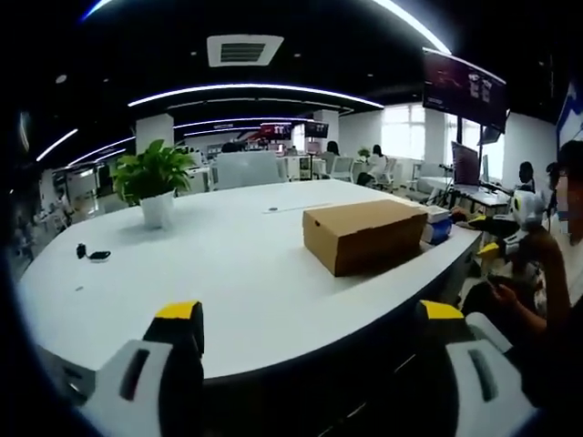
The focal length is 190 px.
Between pixel column 391, row 88 and pixel column 306, row 113, what's closest to the camera? Use a full sentence. Answer: Of pixel column 391, row 88 and pixel column 306, row 113, the shallower in depth is pixel column 391, row 88.
How far back from the lens is pixel column 162, row 268? Use a full sentence. Answer: Measured from the camera, pixel column 162, row 268 is 0.36 m away.
Along the viewing direction, how far away is pixel column 263, row 209? Use a full sentence. Answer: The estimated depth of pixel column 263, row 209 from the camera is 0.76 m.
